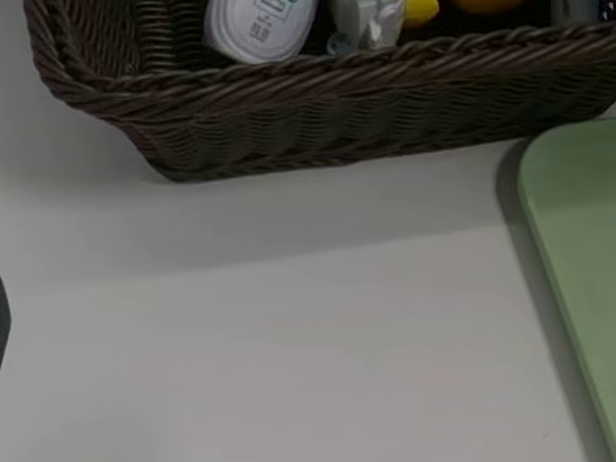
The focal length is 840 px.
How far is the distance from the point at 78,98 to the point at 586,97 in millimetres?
227

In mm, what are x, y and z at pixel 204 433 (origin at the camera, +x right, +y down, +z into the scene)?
(-44, 85, 345)

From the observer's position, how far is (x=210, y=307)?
380 millimetres

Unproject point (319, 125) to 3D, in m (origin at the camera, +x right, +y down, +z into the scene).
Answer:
(0.004, -0.045, 0.377)

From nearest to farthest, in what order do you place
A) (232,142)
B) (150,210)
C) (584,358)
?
(584,358) < (232,142) < (150,210)

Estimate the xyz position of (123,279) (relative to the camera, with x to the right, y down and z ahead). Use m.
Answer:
(-0.086, 0.023, 0.387)

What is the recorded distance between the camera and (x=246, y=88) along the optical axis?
1.050 ft

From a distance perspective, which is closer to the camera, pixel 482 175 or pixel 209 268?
pixel 209 268

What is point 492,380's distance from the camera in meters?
0.362

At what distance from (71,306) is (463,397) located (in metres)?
0.180

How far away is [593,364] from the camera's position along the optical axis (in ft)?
1.160

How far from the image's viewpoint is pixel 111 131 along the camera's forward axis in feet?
1.434

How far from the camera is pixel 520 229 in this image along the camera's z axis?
16.04 inches

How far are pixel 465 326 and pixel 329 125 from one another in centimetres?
10.7

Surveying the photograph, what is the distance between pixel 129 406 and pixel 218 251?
3.39 inches

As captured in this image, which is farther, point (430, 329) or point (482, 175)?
point (482, 175)

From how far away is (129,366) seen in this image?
362mm

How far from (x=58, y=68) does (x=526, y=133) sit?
0.757 ft

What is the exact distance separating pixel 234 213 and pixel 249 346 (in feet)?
0.237

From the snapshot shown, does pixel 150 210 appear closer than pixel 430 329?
No

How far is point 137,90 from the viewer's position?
1.058 feet

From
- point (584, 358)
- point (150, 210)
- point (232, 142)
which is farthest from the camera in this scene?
point (150, 210)

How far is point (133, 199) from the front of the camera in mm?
413
